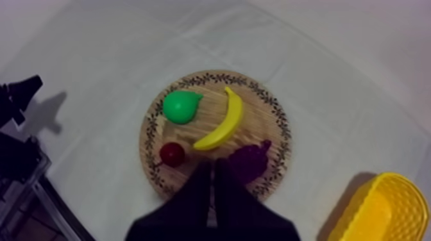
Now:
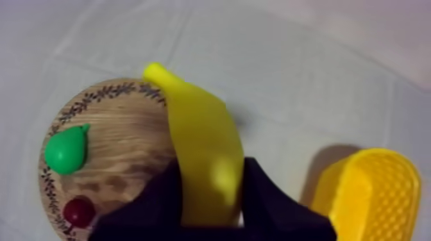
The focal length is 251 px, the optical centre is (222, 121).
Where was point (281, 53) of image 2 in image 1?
[352, 95]
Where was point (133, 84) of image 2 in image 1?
[245, 80]
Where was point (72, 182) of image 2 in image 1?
[172, 132]
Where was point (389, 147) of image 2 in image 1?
hidden
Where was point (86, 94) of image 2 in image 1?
[207, 74]
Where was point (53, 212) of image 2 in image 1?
[146, 148]
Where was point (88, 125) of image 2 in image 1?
[202, 96]
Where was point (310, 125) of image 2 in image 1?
[359, 152]
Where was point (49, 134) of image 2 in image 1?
[166, 90]
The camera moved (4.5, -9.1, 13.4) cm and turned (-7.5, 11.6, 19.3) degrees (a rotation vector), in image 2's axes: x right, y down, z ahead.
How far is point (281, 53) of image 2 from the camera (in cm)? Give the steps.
In image 1: (352, 95)
Lens distortion: too large to triangulate
Depth ≈ 42.5 cm
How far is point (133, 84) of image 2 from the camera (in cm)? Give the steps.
In image 1: (245, 80)
Lens distortion: too large to triangulate
Depth ≈ 37.6 cm
